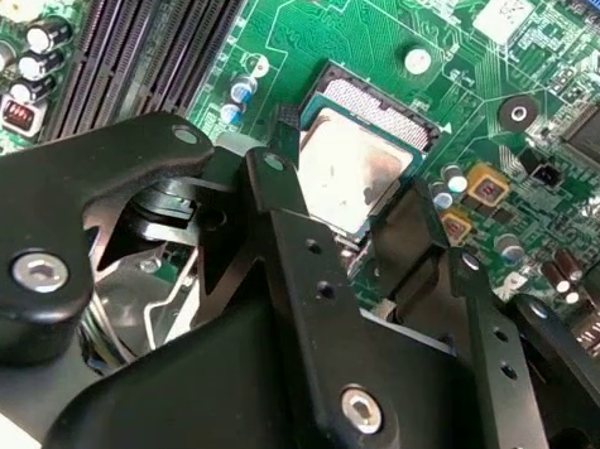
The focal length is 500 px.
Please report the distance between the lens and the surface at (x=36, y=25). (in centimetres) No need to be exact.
13 cm
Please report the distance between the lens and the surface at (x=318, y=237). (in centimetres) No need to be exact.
9 cm
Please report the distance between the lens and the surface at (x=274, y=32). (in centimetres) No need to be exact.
14 cm
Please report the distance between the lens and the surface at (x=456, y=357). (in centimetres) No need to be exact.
9 cm
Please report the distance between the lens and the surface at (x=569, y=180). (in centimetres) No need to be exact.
16 cm
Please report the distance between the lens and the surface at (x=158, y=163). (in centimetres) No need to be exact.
10 cm
